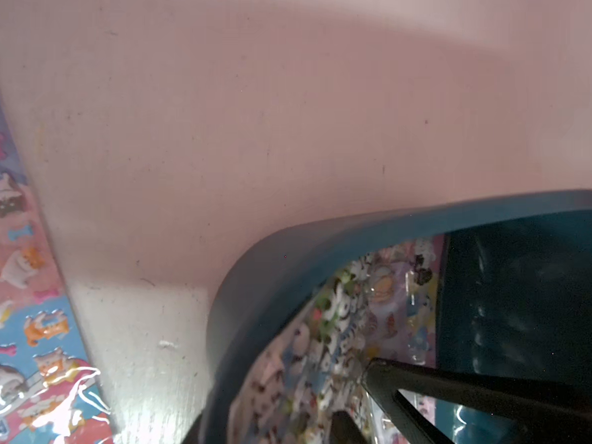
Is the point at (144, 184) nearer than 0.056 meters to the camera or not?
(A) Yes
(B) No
(B) No
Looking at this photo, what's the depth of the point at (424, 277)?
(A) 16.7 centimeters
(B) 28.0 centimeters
(A) 16.7 centimeters
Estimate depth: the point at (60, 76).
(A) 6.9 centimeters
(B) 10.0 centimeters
(B) 10.0 centimeters
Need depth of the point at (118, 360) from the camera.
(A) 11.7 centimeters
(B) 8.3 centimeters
(A) 11.7 centimeters
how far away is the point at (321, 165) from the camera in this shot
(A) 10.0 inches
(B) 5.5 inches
(B) 5.5 inches
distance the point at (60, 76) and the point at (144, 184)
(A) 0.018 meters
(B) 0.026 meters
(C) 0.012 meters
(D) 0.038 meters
(D) 0.038 meters
